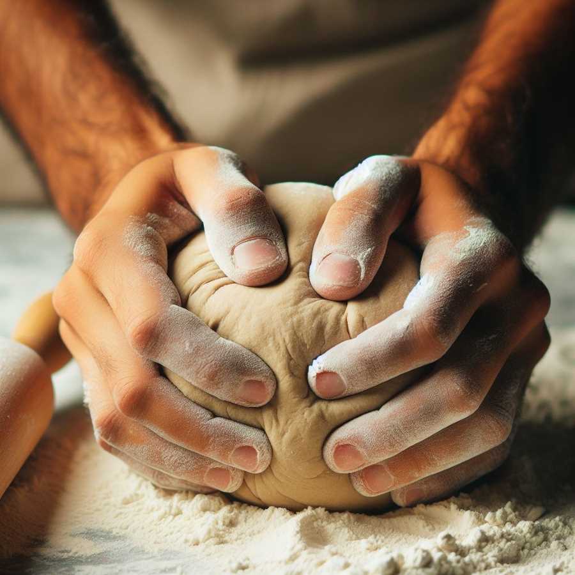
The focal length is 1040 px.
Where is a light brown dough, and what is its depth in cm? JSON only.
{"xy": [292, 349], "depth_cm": 41.6}
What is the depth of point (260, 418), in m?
0.42
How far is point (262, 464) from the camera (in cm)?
41.3
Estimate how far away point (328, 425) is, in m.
0.41
